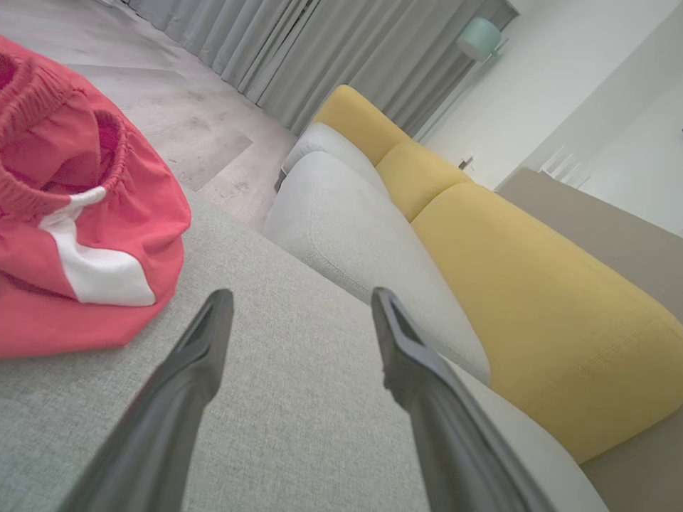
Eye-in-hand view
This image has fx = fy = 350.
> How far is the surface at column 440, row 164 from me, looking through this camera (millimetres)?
1959 mm
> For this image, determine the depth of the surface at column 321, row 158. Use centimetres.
140 cm
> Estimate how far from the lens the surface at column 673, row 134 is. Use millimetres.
1621 mm
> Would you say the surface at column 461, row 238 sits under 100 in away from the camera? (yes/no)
yes
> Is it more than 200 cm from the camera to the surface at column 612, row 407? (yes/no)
no
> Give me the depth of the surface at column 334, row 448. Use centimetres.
24 cm
